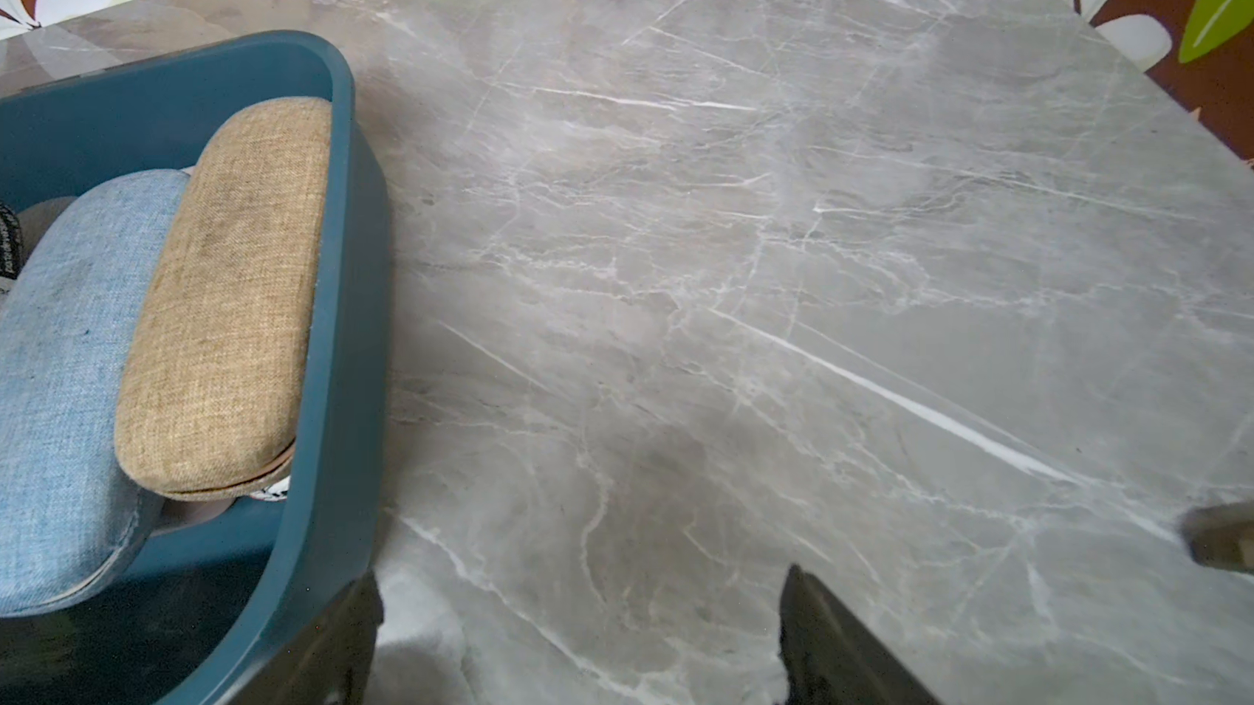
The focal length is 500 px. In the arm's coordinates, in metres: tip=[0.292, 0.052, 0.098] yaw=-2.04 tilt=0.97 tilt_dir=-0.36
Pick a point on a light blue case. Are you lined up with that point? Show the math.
Light blue case: at (32, 524)
Where the gripper would land if lowered straight down: (610, 612)
Gap right in the image ≈ -0.160 m
Gap up in the image ≈ 0.019 m
Image right, in the arm's axes = (cos(yaw), sin(yaw)) = (cos(-2.04), sin(-2.04)) = (-0.452, -0.892)
Image up, in the arm's axes = (-sin(yaw), cos(yaw)) = (0.892, -0.452)
Move = gap right × image right + gap up × image up = -0.160 × (-0.452, -0.892) + 0.019 × (0.892, -0.452) = (0.089, 0.134) m
Goal = tip + move = (0.292, 0.052) + (0.089, 0.134) = (0.381, 0.186) m
Distance to move = √(0.089² + 0.134²) = 0.161 m
Lined up (within 0.02 m)? 0.161 ≥ 0.02, so no
